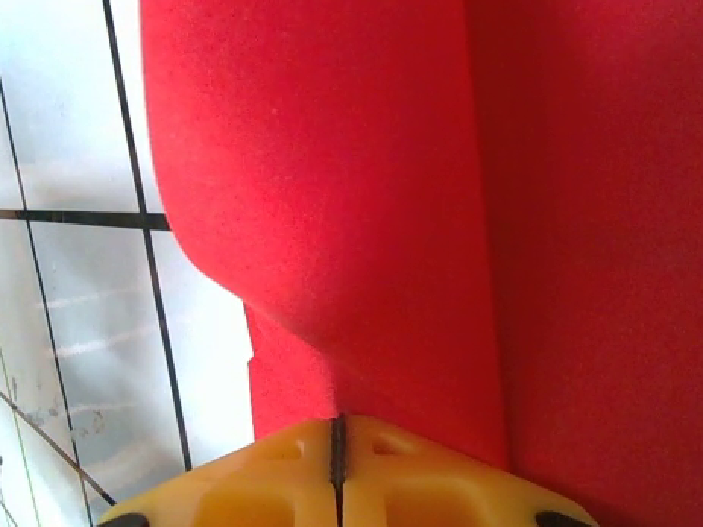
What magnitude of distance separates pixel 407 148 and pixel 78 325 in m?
0.159

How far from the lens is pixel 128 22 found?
0.122 metres

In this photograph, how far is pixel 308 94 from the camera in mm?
68

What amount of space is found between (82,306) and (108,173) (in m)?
0.057

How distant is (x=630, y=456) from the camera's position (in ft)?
0.214

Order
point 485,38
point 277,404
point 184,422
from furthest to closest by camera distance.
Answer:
1. point 184,422
2. point 277,404
3. point 485,38

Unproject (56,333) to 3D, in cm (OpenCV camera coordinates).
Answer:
(-10.7, 2.5, 21.4)

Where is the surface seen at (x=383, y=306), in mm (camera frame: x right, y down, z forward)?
(4, 5, 75)

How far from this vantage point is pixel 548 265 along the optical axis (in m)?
0.067

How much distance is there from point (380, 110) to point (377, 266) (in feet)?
0.061

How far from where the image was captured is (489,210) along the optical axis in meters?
0.072

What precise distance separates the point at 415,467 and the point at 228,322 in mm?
57

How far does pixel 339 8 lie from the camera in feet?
0.213

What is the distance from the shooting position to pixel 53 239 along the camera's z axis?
0.627 feet

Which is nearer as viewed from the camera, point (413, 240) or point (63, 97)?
point (413, 240)

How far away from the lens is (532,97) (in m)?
0.063

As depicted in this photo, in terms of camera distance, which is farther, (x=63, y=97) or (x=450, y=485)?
(x=63, y=97)

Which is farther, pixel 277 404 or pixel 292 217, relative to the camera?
pixel 277 404

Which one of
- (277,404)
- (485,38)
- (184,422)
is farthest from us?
(184,422)

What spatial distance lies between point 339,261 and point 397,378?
0.018m

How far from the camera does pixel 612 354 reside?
6.4 cm

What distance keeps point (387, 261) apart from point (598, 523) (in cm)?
3.8

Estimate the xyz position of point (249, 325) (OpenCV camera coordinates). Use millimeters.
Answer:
(-19, 11, 111)
